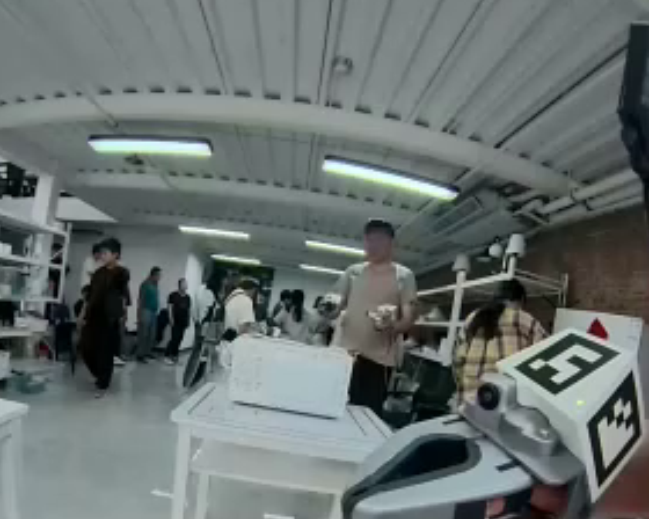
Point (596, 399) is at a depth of 15 cm.
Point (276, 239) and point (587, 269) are 421 cm apart.
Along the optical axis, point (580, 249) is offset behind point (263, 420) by 216 cm.
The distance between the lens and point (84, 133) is 358 cm.
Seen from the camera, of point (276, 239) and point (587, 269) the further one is point (276, 239).
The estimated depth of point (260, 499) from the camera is 191 cm.
